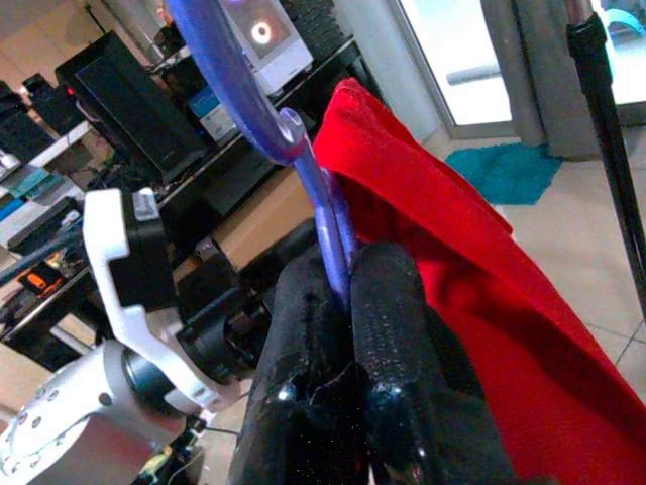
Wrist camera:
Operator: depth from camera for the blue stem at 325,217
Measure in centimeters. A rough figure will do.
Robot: 8
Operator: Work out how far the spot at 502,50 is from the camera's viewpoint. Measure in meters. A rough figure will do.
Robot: 1.09
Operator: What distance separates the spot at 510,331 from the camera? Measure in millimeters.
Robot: 114
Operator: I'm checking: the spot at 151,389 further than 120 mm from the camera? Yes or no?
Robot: Yes.
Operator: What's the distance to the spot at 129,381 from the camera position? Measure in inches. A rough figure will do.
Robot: 8
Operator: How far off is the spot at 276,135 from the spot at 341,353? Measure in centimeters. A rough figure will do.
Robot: 4
